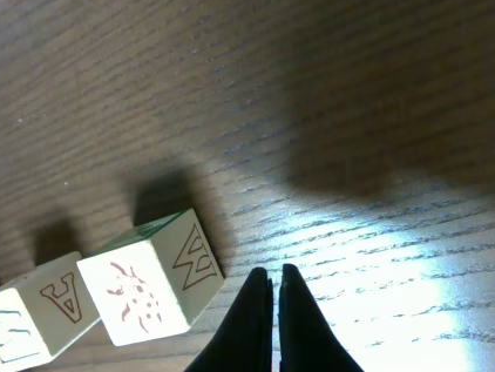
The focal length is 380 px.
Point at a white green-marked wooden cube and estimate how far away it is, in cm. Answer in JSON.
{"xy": [151, 274], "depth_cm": 11.0}
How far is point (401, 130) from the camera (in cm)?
11.0
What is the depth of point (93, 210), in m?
0.15
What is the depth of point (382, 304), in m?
0.12
